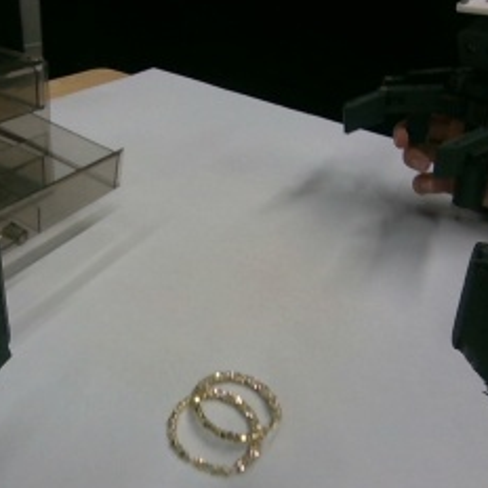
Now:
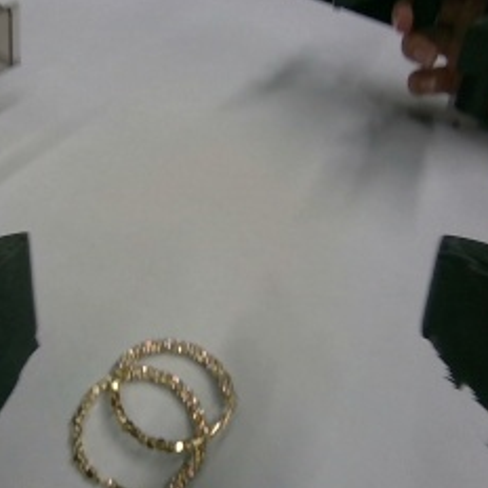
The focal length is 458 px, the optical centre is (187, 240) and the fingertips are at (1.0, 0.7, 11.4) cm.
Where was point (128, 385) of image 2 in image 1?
[205, 400]
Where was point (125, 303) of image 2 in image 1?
[199, 348]
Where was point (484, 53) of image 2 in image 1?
[453, 165]
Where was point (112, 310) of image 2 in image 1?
[190, 352]
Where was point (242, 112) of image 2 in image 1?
[279, 213]
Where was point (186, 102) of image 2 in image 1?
[234, 207]
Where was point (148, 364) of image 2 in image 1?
[218, 388]
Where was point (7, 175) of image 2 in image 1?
[110, 262]
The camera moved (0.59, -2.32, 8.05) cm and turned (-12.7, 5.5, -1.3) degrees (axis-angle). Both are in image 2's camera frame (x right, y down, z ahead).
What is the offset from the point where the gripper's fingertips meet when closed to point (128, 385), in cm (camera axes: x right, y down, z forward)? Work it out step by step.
Match in image 1: (205, 400)
Lens distortion: small
Corrected for the turn = (205, 400) rotated by (12.7, -5.5, 1.3) degrees = (159, 293)
Parallax in y = 293 - 385 = -92 px
Pixels from centre = 293 - 240 = 53 px
Depth = (focal length * move down - pixels from centre * move ahead) / parallax = (458 * (-2.32) - 53 * 8.05) / (-92) = (-1062.56 - 426.65) / (-92) = -1489.21 / (-92) = 16.2 cm
Right of the camera = (x - centre x) * depth / focal length = (128 - 187) * 16.2 / 458 = -2.1 cm
Down from the camera = (y - centre y) * depth / focal length = (385 - 240) * 16.2 / 458 = 5.1 cm
From the fingertips = (right, down, depth) - fingertips = (-2.1, 5.1, 16.2) - (1.0, 0.7, 11.4) = (-3.1, 4.4, 4.8) cm
Between the fingers? no
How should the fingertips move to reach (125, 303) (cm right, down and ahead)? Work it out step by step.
Match in image 1: (199, 348)
Lens distortion: small
Corrected for the turn = (199, 348) rotated by (12.7, -5.5, 1.3) degrees = (154, 244)
Parallax in y = 244 - 303 = -59 px
Pixels from centre = 244 - 240 = 4 px
Depth = (focal length * move down - pixels from centre * move ahead) / parallax = (458 * (-2.32) - 4 * 8.05) / (-59) = (-1062.56 - 32.2) / (-59) = -1094.76 / (-59) = 18.6 cm
Right of the camera = (x - centre x) * depth / focal length = (125 - 187) * 18.6 / 458 = -2.5 cm
Down from the camera = (y - centre y) * depth / focal length = (303 - 240) * 18.6 / 458 = 2.6 cm
From the fingertips = (right, down, depth) - fingertips = (-2.5, 2.6, 18.6) - (1.0, 0.7, 11.4) = (-3.5, 1.9, 7.2) cm
Between the fingers? no
